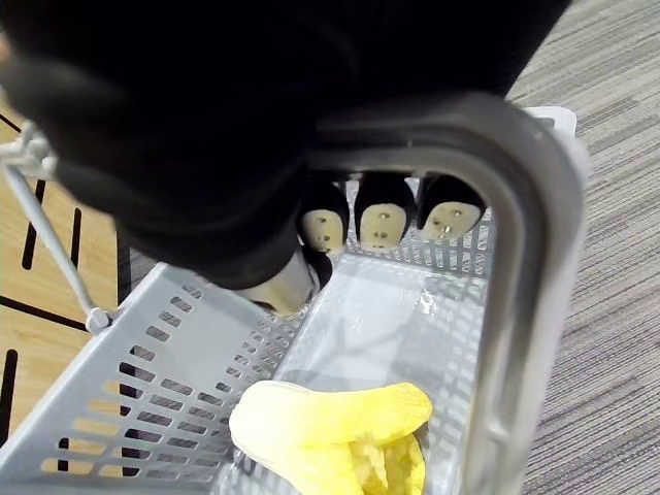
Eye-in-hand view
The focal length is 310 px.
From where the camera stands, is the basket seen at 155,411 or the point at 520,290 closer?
point at 520,290
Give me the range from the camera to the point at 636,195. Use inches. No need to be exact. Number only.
26
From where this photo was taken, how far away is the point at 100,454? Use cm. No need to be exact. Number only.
22
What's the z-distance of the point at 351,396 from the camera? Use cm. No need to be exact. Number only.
28
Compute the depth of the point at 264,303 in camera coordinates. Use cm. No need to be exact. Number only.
10
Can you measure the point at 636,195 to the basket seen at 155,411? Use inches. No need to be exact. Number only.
37
